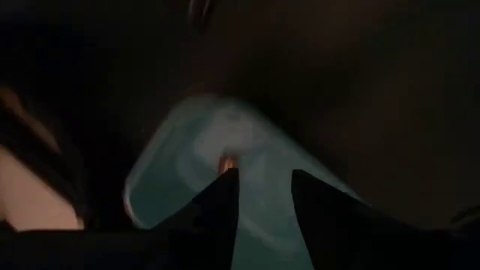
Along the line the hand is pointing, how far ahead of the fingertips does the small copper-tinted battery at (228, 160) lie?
9.5cm
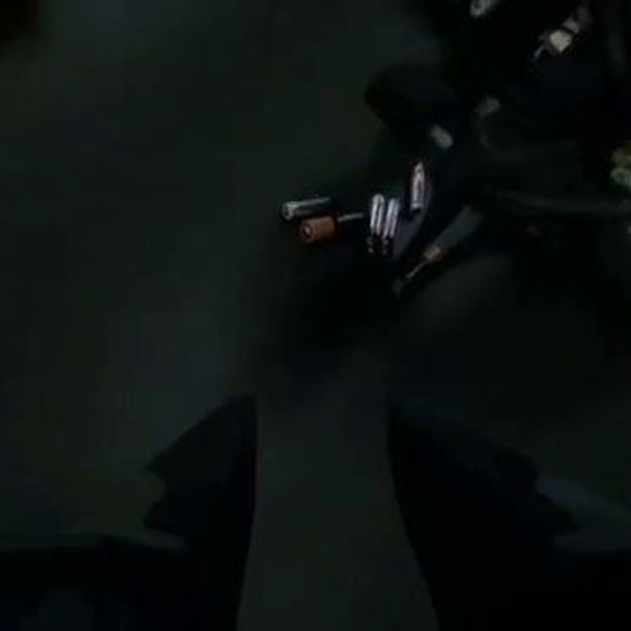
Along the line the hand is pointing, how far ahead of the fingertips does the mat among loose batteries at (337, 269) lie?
25.9cm
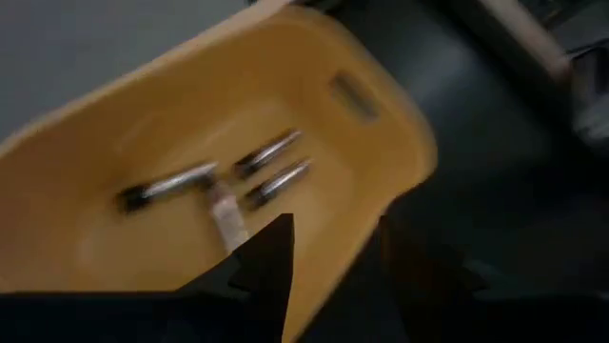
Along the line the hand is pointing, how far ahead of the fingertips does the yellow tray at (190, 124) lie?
5.7cm
